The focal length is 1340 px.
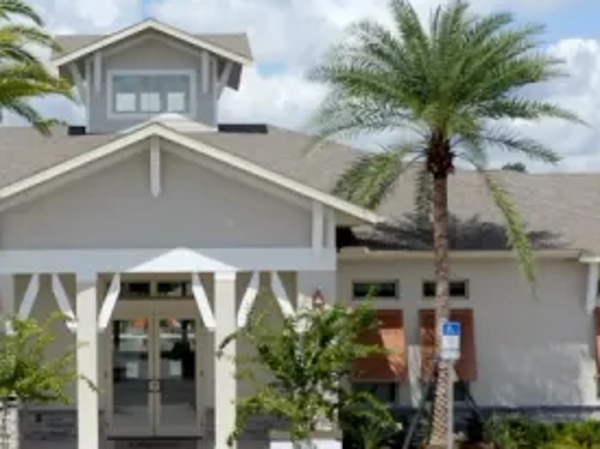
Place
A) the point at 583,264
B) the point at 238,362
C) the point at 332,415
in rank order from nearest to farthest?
the point at 332,415
the point at 238,362
the point at 583,264

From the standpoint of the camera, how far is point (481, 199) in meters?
27.6

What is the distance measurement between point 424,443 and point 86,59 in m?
10.9

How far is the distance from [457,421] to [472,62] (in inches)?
260

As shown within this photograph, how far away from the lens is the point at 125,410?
2514cm

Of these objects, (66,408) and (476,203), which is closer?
(66,408)

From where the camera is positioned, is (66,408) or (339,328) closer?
(339,328)

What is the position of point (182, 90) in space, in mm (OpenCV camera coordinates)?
(-2535, -2880, 28929)

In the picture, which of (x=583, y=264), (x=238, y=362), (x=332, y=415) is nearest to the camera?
(x=332, y=415)

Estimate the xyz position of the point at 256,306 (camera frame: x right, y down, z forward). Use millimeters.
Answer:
(-743, 1385, 22821)

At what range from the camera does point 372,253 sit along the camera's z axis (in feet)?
79.8

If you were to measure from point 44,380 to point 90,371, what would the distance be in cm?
399

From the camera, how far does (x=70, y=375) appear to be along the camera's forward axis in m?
18.8

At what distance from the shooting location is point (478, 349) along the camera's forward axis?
25.2m

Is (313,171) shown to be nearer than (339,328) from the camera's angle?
No

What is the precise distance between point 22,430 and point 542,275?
990 cm

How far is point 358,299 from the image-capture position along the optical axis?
25238 mm

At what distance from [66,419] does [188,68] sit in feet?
29.9

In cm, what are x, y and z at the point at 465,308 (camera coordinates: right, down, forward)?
(301, 156, 2525)

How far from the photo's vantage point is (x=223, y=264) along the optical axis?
2215 cm

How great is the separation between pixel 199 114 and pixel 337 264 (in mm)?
6180

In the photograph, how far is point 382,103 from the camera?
2280cm

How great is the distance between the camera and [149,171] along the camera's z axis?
22.0 meters
